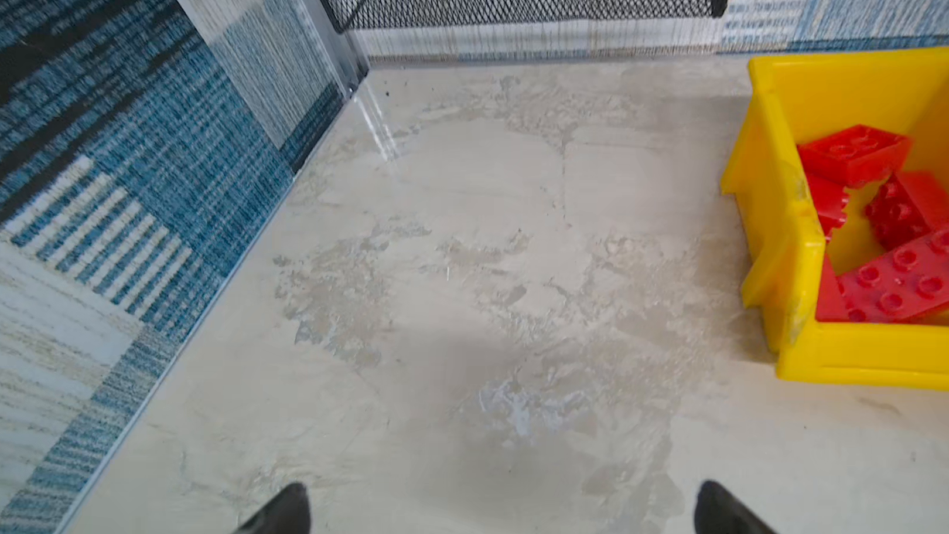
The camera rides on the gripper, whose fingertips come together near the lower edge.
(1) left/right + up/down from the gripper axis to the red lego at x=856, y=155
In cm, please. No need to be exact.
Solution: Shift 21 cm to the right and 4 cm up.
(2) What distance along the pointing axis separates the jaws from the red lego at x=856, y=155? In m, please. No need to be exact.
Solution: Looks like 0.17 m.
